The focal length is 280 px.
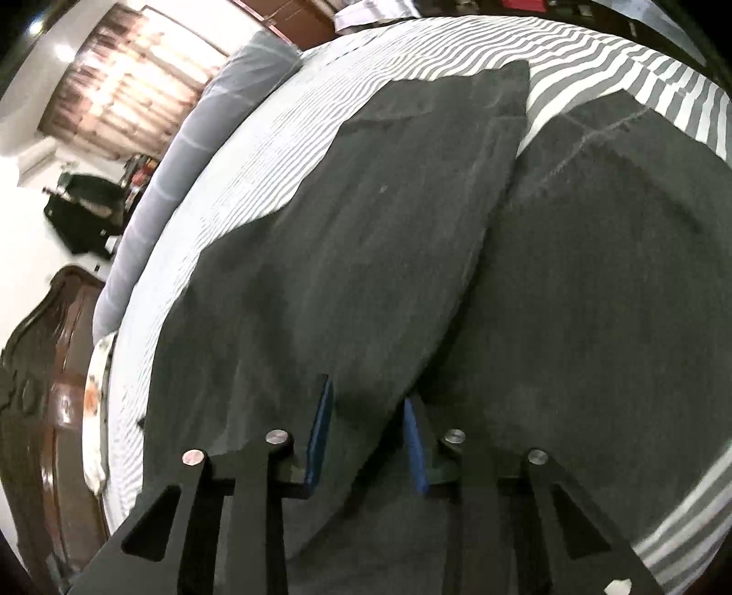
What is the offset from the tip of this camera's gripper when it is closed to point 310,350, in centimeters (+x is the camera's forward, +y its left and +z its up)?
(1.1, 2.8, 1.6)

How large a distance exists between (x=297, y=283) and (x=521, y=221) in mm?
132

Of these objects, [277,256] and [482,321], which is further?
[277,256]

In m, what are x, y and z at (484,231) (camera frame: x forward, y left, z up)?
(0.111, -0.053, 0.034)

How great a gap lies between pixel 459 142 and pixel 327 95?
29.6cm

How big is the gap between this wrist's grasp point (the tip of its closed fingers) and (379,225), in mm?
87

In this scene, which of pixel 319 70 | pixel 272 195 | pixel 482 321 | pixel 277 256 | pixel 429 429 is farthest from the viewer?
pixel 319 70

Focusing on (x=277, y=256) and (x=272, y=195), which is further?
(x=272, y=195)

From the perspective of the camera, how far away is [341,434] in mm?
110

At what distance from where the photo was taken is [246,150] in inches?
17.28

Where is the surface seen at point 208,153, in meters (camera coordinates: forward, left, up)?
(0.706, 0.496, 0.504)

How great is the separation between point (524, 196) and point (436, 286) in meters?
0.061

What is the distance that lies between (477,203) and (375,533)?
0.149m

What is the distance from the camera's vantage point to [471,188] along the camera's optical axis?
0.122 meters

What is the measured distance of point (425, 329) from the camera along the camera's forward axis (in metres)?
0.110

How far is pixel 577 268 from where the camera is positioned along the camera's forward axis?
0.084m

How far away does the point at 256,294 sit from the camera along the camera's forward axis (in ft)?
0.603

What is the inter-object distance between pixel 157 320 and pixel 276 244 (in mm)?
361

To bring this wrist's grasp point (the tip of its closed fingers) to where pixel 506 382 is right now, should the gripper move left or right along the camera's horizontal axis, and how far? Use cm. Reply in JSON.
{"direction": "right", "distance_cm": 5.0}

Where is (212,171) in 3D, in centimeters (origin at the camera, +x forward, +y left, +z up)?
(58.4, 38.5, 35.5)

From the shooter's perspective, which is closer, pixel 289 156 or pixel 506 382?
pixel 506 382

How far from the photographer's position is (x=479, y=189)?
0.119 meters

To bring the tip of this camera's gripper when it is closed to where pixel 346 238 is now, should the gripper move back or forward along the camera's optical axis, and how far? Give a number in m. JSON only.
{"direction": "forward", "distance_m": 0.034}

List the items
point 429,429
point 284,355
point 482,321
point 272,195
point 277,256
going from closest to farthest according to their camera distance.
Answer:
point 429,429 → point 482,321 → point 284,355 → point 277,256 → point 272,195

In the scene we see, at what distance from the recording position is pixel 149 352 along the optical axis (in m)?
0.386

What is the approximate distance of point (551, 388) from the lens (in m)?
0.078

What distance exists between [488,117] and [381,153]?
79mm
